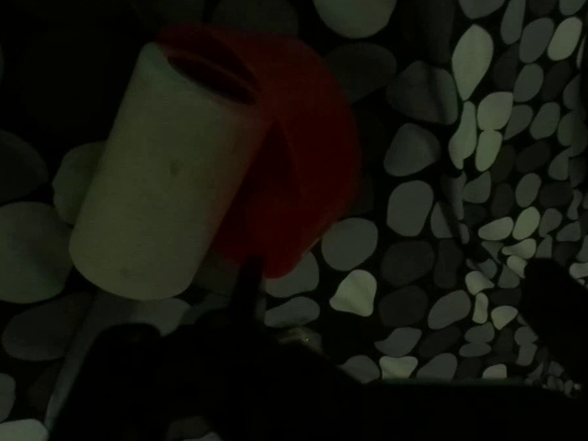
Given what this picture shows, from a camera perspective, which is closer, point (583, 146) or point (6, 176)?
point (6, 176)

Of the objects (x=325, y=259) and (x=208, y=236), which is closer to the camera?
(x=208, y=236)

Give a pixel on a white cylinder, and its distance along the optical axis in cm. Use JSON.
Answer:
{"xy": [162, 183], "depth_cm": 19.1}

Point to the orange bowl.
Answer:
[312, 143]

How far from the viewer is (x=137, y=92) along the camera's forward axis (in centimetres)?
18.2

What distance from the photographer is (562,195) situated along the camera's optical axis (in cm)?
39.2

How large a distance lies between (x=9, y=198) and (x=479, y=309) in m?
0.36

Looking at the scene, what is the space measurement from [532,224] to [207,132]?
1.025ft

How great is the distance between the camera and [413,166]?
30.3cm

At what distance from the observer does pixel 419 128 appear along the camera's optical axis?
29.0cm

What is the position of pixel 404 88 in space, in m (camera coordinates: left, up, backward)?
(-0.063, 0.076, -0.272)

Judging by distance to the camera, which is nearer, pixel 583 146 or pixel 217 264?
pixel 217 264

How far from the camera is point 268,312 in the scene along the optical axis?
12.29 inches

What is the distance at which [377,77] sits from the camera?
10.35 inches

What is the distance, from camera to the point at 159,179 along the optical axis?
0.19m

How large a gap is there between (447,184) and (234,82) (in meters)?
0.18

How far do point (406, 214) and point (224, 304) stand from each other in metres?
0.13

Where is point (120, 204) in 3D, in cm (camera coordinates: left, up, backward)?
(7.1, 0.6, -19.7)

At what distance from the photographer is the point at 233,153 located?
0.632ft
